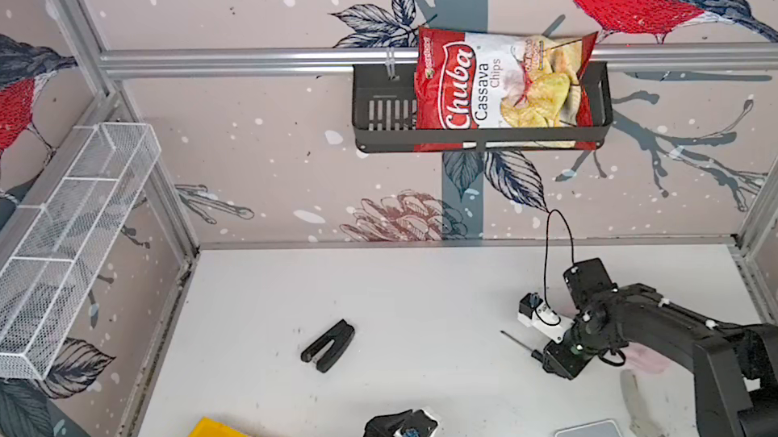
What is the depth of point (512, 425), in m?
0.97
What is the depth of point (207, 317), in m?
1.12
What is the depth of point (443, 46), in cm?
87.1
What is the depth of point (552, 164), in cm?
114.7
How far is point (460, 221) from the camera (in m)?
1.24
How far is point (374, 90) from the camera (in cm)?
94.8
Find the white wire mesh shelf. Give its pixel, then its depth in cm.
(10, 327), 71.0 cm
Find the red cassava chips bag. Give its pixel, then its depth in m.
(466, 79), 0.891 m
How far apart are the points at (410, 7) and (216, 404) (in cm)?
72.6
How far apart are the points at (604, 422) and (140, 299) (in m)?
0.93
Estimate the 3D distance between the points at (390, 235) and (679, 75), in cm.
62.7
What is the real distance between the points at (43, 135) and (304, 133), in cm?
40.2
